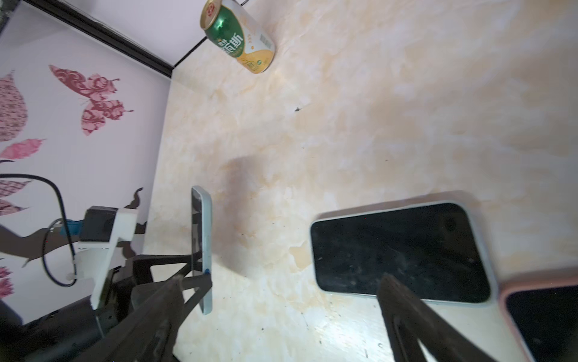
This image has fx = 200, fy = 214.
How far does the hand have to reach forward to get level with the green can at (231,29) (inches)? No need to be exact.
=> 11
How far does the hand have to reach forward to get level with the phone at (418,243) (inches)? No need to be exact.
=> 3
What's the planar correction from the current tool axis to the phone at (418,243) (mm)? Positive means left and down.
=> (-121, +43)
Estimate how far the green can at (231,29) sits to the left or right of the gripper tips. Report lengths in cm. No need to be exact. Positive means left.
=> +7
